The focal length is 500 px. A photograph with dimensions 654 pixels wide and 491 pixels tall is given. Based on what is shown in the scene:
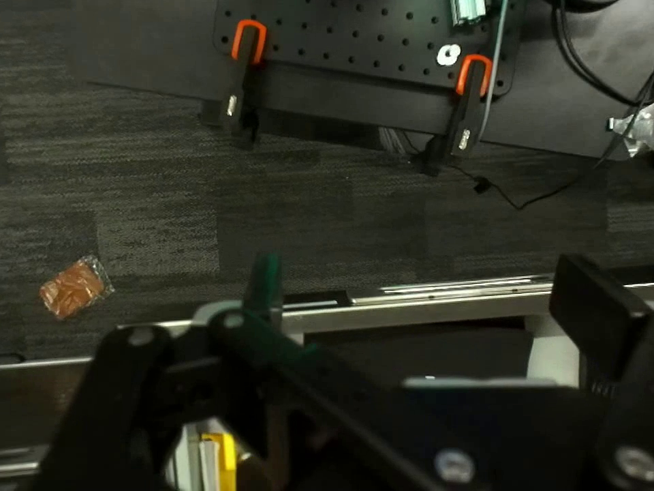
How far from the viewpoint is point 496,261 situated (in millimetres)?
1436

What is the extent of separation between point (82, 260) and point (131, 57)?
1042 millimetres

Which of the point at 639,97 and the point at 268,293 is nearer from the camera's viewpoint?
the point at 268,293

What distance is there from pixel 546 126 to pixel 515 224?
36.76 inches

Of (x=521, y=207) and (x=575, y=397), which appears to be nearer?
(x=575, y=397)

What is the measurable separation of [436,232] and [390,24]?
96.5 cm

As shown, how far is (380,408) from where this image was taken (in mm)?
79

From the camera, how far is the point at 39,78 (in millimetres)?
1408

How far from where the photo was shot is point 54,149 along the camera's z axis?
55.83 inches

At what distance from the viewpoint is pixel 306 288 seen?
1.442m

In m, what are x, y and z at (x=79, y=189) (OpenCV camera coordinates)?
(-0.703, -0.160, 1.425)

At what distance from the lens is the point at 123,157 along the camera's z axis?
1.420 metres

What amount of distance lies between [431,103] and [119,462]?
0.541 m

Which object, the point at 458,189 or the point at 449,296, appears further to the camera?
the point at 458,189

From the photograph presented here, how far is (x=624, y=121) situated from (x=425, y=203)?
34.86 inches

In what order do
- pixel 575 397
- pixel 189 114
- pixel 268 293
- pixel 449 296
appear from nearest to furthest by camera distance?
pixel 575 397 < pixel 268 293 < pixel 449 296 < pixel 189 114

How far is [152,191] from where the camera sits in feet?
4.676

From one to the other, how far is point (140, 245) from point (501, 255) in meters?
1.036

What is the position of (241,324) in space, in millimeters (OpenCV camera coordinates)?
(-19, 18, 111)

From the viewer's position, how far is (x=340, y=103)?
1.847 feet

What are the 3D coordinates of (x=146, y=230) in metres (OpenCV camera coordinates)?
(-0.517, -0.042, 1.432)

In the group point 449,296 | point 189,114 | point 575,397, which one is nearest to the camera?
point 575,397

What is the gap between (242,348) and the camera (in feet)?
0.338
